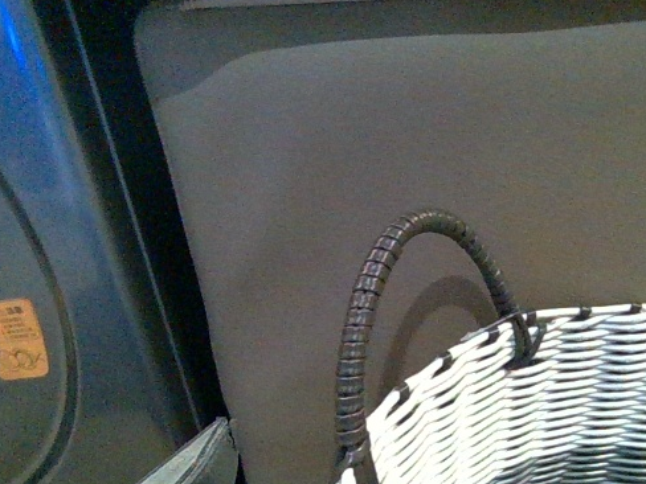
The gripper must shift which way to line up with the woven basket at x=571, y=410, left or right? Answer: Right.
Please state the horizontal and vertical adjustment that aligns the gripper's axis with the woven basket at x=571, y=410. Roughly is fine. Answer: 11 centimetres right, 16 centimetres down.
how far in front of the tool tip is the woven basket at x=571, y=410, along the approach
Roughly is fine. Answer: 19 centimetres.
